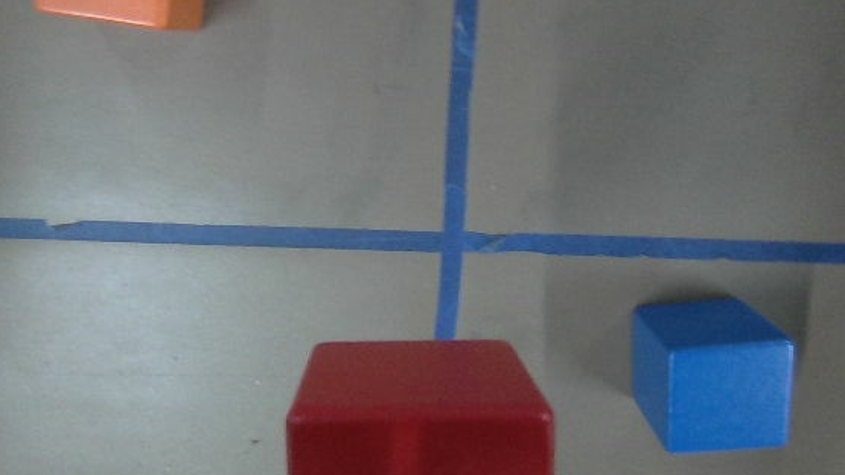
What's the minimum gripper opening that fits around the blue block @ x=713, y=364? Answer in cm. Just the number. 6.5
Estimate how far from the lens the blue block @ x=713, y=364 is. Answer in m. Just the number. 0.283
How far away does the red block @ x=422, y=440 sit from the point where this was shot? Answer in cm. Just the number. 12.7
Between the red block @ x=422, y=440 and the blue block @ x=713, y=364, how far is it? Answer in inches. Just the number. 8.0
